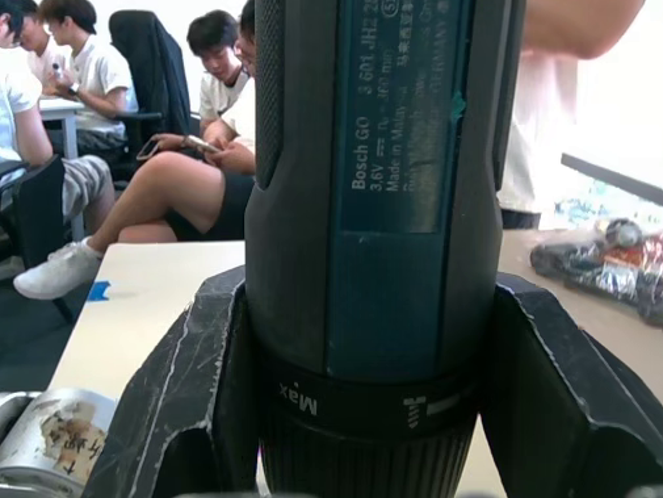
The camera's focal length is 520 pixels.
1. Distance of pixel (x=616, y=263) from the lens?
0.580 m from the camera.
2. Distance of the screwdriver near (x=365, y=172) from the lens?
0.061 m from the camera.
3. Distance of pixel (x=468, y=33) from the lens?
0.058 m from the camera.
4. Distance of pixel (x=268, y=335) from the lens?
0.073 m from the camera.
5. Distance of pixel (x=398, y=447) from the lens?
0.074 m from the camera.
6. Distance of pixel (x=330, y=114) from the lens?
0.060 m from the camera.
